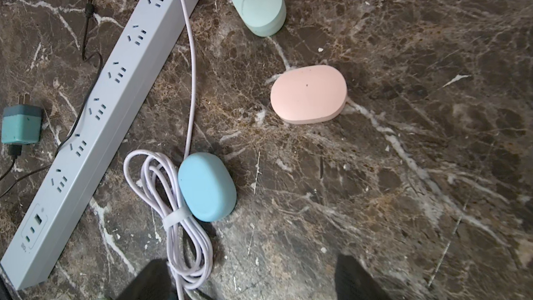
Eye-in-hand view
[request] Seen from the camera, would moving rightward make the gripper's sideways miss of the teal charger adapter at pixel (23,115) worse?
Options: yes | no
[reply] yes
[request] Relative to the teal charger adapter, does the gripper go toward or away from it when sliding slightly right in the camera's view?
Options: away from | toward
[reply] away from
